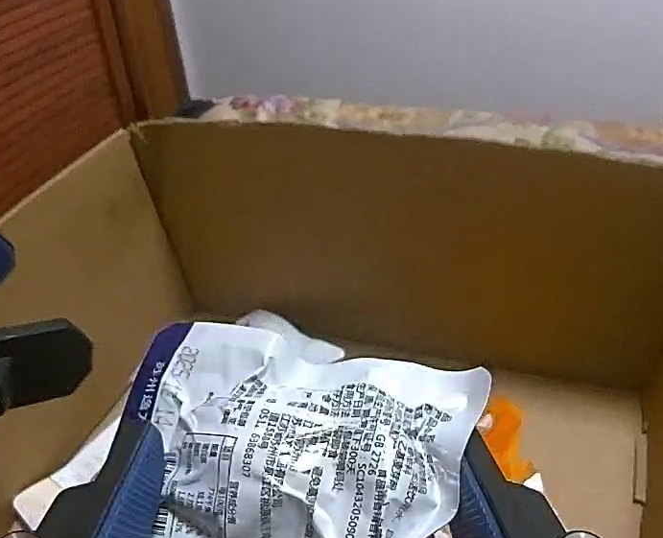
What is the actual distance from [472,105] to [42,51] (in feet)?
4.72

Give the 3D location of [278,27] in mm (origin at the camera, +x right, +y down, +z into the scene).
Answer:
(-181, -870, 1997)

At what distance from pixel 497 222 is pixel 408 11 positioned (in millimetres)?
1779

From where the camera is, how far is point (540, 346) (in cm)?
28.1

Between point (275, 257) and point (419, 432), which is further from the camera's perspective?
point (275, 257)

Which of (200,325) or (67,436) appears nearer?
(200,325)

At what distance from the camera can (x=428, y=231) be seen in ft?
0.89

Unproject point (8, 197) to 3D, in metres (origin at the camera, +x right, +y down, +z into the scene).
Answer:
(-0.563, -0.129, 0.919)

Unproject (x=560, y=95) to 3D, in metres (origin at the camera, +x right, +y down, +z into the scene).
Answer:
(0.771, -0.579, 1.817)

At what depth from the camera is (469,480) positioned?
9.7 cm

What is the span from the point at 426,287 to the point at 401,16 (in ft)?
5.82

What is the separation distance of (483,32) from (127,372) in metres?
1.79

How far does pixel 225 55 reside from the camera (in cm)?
212.5

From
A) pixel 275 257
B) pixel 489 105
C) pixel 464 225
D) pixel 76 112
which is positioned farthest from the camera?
pixel 489 105

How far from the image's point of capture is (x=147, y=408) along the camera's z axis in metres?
0.13

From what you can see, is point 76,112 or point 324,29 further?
point 324,29

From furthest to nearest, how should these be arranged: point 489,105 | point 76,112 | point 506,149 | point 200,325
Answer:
point 489,105 > point 76,112 > point 506,149 > point 200,325

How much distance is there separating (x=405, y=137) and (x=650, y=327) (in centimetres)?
14.5

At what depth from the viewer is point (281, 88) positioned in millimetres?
2149

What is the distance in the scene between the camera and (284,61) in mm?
2073

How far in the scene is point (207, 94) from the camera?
2.26m

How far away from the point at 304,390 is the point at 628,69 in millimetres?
1961

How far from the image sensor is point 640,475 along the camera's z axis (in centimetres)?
23.1
